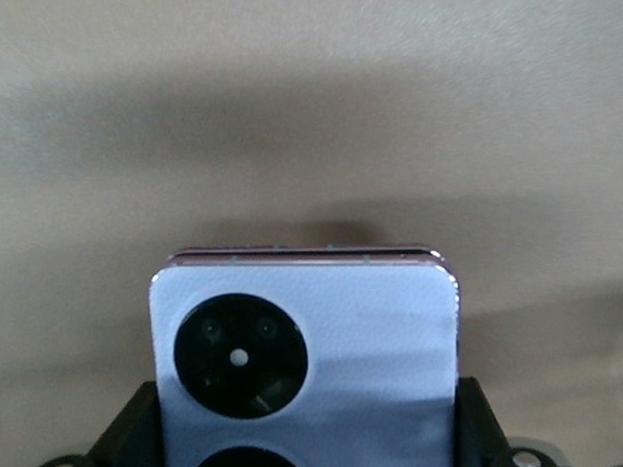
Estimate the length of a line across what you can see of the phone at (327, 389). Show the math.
True size ≈ 7.1 cm
Edges: (158, 389), (454, 389)
Size in pixels = 454 - 158 = 296 px
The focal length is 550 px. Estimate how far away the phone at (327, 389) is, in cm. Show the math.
Depth = focal length × true size / size in pixels = 550 × 7.1 / 296 = 13.2 cm
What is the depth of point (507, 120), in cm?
17.7
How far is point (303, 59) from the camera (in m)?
0.17
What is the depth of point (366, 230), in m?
0.19
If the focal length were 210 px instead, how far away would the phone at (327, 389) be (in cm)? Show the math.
Depth = focal length × true size / size in pixels = 210 × 7.1 / 296 = 5.0 cm
